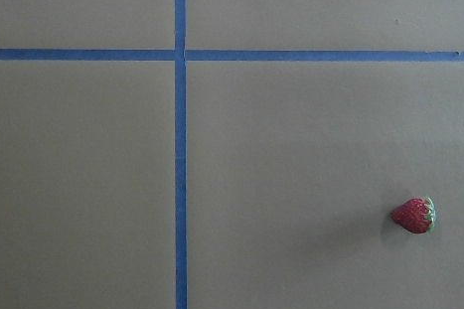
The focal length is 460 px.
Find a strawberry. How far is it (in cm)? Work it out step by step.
Position in the image: (416, 215)
Opposite edges: (392, 217), (434, 214)
Size in the image = sqrt((434 - 392)^2 + (217 - 214)^2) = 42 px
Actual size: about 3.6 cm
Distance from the camera = focal length * actual size / size in the image = 460 * 3.6 / 42 = 39.4 cm
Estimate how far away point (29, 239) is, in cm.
40.4
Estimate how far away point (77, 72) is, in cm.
41.4
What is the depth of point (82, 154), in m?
0.411
